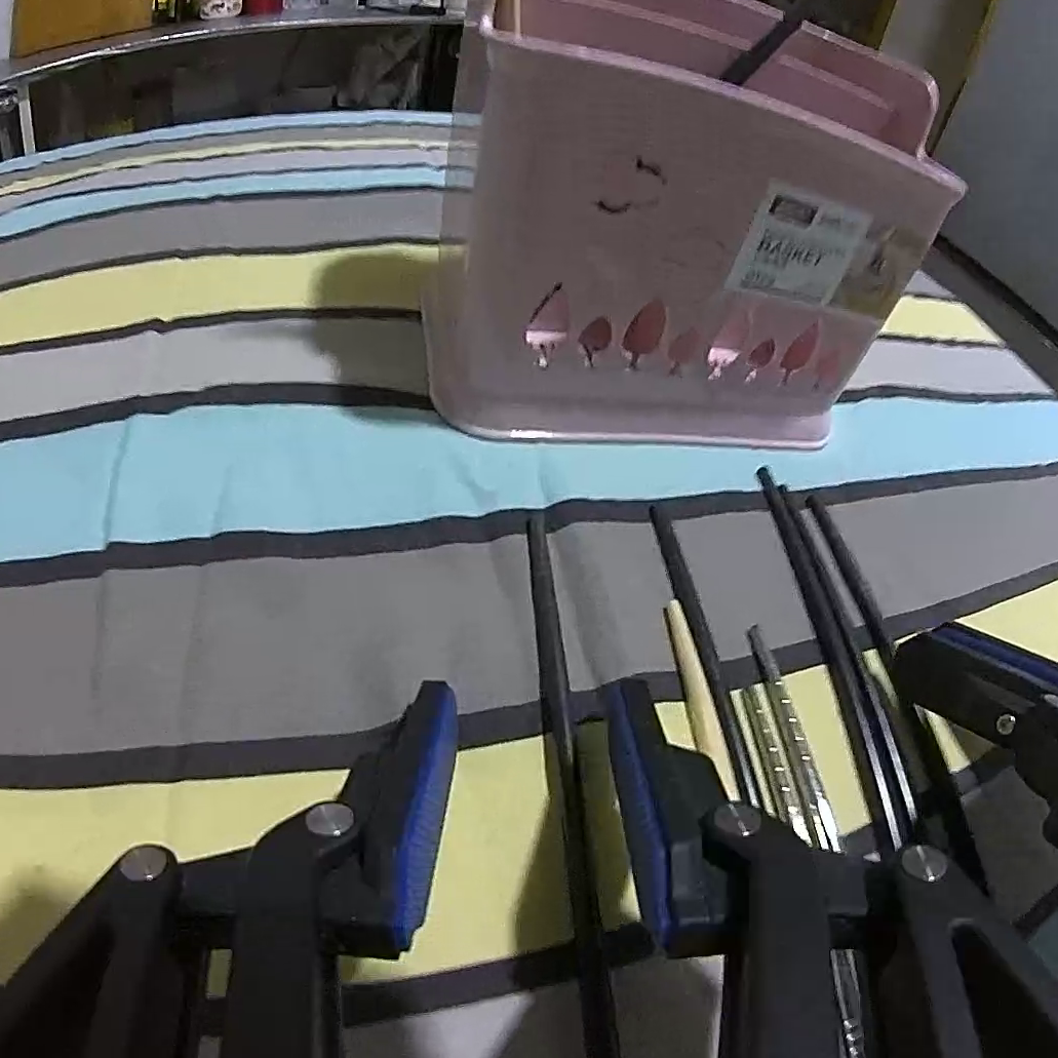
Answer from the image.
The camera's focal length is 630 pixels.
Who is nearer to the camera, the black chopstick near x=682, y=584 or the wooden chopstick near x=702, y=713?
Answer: the wooden chopstick
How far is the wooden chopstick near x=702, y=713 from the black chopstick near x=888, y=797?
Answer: roughly 5.7 cm
